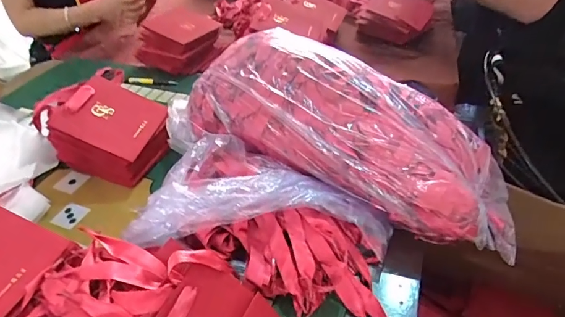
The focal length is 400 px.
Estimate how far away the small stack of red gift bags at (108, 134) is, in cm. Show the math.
Opposite edges: (49, 94), (146, 173)
Real size ≈ 21.1 cm
Size in the image = √((146 - 49)² + (173 - 94)²) = 125 px
Distance from the camera = focal length · real size / size in the image = 400 · 21.1 / 125 = 67.5 cm
